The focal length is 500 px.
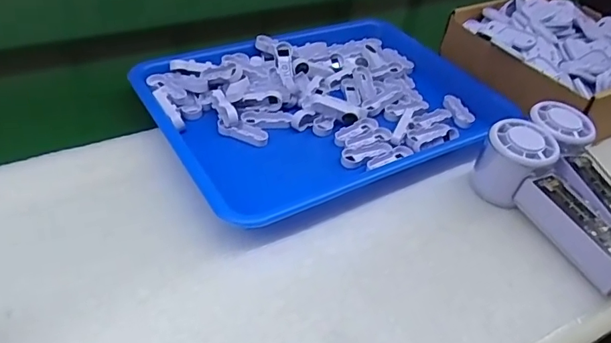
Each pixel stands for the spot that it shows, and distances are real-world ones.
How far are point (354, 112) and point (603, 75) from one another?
26.2 cm

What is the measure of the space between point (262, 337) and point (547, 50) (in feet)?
1.42

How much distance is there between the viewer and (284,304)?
338 millimetres

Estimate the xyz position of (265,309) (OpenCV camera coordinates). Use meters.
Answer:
(-0.027, 0.092, 0.332)

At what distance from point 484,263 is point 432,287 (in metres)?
0.05

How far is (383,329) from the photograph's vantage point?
33.3cm

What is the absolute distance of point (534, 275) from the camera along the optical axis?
0.38 metres

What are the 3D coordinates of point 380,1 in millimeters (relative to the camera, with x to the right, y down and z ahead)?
(178, -401, 1170)

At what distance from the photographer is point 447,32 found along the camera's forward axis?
58.5 cm

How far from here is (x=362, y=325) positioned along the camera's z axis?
33.2 centimetres

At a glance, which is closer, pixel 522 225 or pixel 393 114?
pixel 522 225

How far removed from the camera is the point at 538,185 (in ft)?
1.32

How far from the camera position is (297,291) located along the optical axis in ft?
1.14

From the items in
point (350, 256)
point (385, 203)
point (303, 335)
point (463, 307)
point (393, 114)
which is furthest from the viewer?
point (393, 114)

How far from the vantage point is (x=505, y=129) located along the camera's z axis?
1.412 feet

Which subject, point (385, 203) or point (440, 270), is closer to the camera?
point (440, 270)

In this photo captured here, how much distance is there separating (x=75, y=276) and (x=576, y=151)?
42.0 centimetres

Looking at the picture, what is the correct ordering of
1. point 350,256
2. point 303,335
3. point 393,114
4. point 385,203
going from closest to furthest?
point 303,335 < point 350,256 < point 385,203 < point 393,114

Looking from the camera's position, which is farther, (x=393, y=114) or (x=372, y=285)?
(x=393, y=114)

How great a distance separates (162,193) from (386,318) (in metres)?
0.20

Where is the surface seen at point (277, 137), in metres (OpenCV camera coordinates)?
(-0.027, -0.033, 0.485)

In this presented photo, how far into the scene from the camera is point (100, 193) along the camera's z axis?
407 millimetres

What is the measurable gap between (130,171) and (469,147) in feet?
0.97
